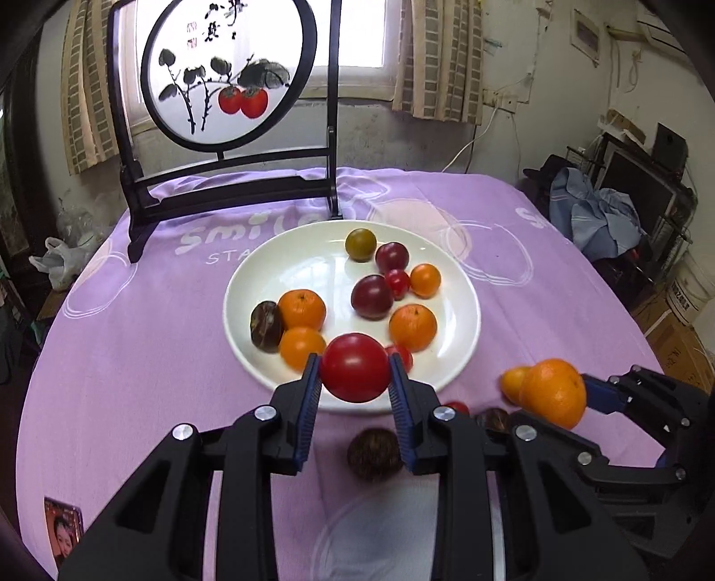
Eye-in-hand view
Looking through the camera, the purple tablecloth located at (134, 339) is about 23.9 centimetres away.
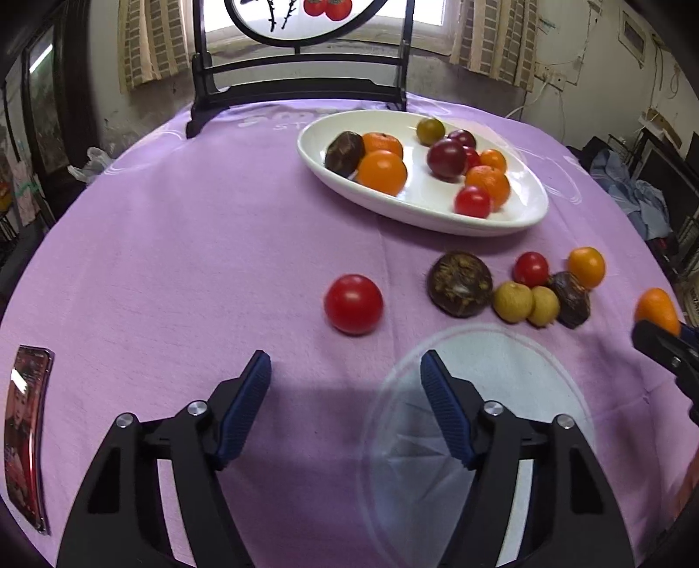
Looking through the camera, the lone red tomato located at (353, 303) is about 12.9 centimetres away.
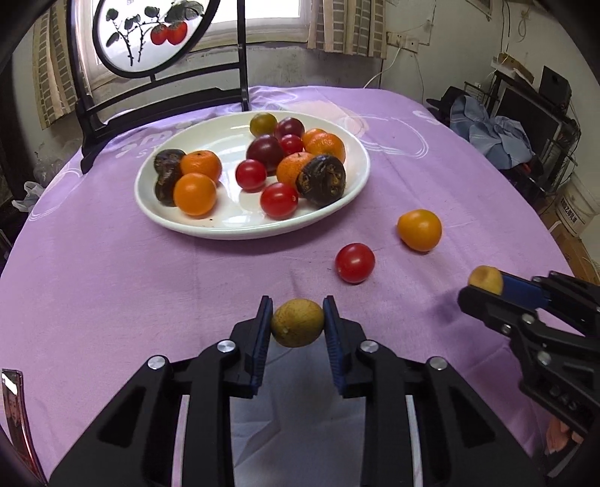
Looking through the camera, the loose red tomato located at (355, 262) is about 16.0 centimetres away.
